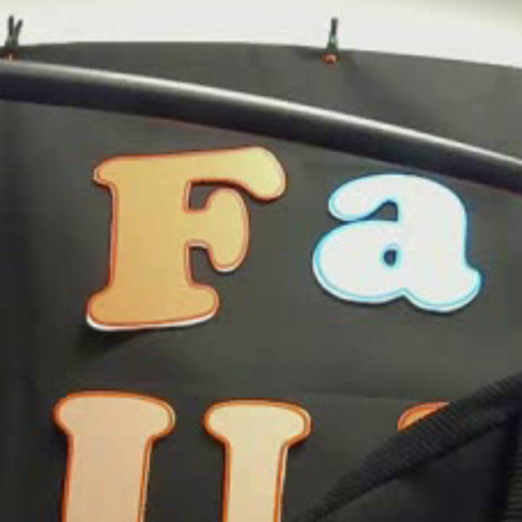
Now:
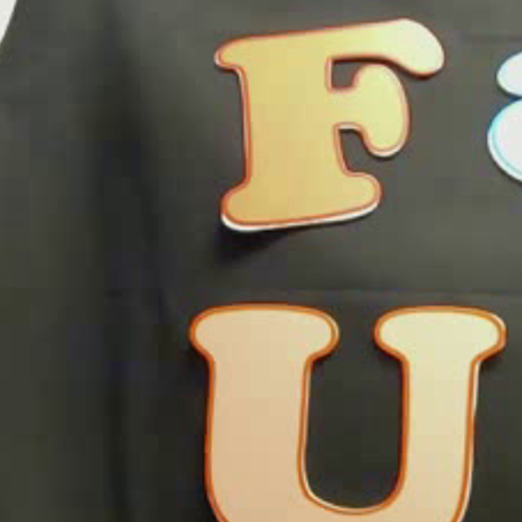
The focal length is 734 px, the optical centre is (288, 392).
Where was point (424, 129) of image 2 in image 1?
[260, 249]
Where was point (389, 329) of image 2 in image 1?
[216, 418]
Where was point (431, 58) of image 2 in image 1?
[274, 184]
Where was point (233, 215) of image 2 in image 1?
[95, 315]
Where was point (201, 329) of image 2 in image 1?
[63, 410]
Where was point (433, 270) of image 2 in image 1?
[257, 369]
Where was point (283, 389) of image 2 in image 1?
[128, 463]
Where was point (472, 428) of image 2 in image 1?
[280, 501]
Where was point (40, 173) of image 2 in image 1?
out of view
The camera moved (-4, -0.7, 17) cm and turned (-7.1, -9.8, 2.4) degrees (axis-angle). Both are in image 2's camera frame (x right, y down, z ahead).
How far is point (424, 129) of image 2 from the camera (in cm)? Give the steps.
In image 1: (260, 249)
Lens distortion: too large to triangulate
Depth ≈ 81.1 cm
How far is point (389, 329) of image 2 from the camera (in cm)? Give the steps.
In image 1: (216, 418)
Lens distortion: too large to triangulate
Depth ≈ 76.6 cm
